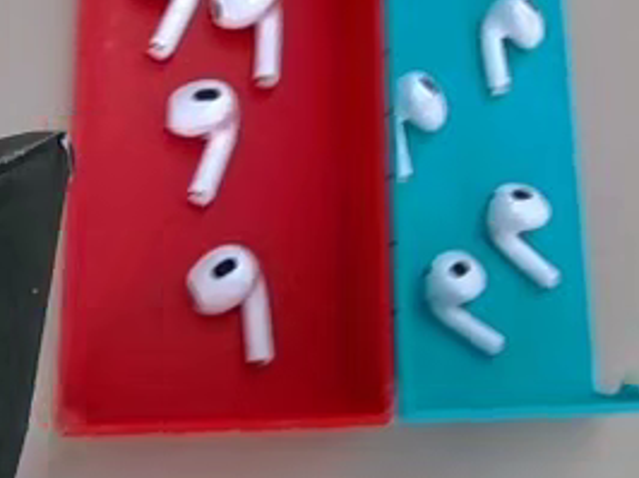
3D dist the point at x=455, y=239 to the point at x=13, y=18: 13.3 centimeters
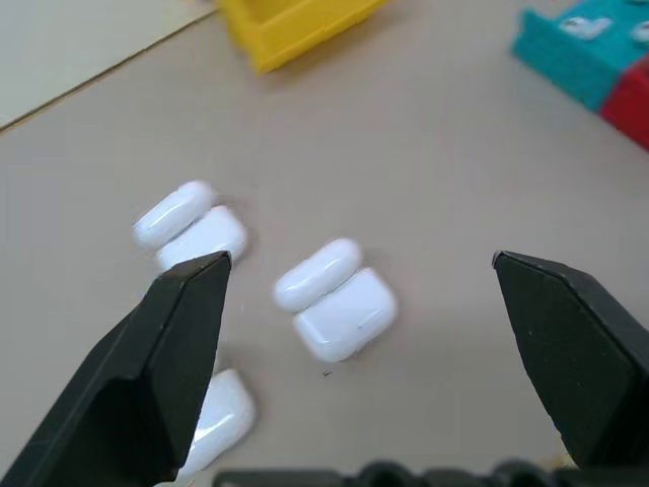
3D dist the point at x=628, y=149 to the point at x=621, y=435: 22.7 centimeters
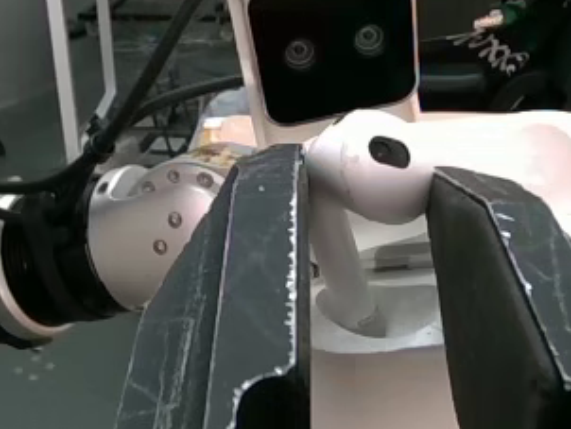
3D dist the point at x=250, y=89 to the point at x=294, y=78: 1.3 centimeters
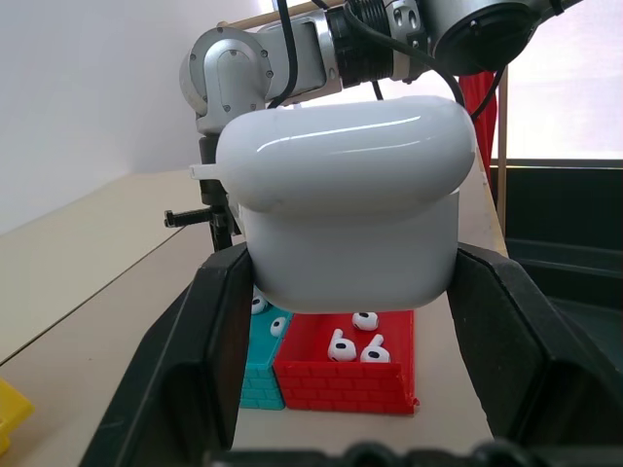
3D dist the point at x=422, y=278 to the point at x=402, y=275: 0.5 centimeters
